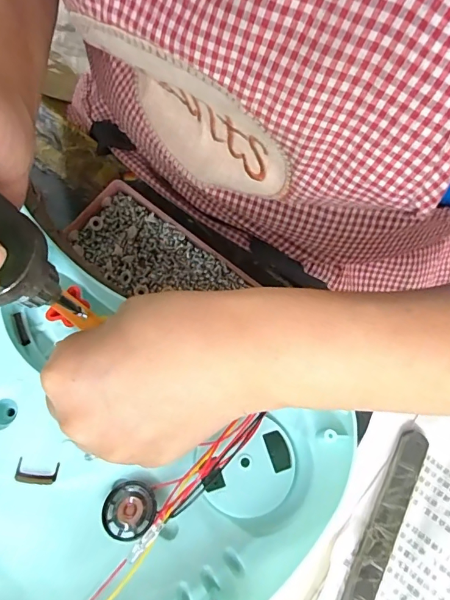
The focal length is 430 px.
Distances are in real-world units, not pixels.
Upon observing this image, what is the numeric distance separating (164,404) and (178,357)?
20mm

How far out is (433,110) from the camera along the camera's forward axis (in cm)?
13.9

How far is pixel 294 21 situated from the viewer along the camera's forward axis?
139 millimetres

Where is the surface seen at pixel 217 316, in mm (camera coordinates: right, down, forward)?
(-3, 7, 172)

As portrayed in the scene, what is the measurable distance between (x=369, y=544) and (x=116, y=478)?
15.4 centimetres

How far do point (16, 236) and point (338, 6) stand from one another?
0.137 metres

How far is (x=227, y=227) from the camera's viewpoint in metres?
0.308

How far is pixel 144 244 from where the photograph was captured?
0.313 m

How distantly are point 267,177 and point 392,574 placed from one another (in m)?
0.244

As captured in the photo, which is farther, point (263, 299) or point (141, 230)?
point (141, 230)

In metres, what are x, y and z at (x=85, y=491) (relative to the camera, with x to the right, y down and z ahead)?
(-0.074, 0.102, 0.228)

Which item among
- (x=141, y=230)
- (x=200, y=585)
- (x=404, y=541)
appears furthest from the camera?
(x=141, y=230)

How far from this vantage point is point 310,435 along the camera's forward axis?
0.762 ft

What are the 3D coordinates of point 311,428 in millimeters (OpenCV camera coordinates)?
(47, 70, 233)

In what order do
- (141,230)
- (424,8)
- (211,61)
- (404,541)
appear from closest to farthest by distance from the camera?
1. (424,8)
2. (211,61)
3. (404,541)
4. (141,230)

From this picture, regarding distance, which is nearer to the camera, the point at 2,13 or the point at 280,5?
the point at 280,5

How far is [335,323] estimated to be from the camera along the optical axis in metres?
0.164

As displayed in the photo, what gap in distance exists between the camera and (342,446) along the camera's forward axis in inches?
8.49

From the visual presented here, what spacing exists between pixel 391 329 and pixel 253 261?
0.162 m

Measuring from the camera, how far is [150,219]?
1.036ft

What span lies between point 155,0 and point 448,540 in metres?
0.316

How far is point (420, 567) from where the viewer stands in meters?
0.255

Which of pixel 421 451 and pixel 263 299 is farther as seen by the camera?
pixel 421 451
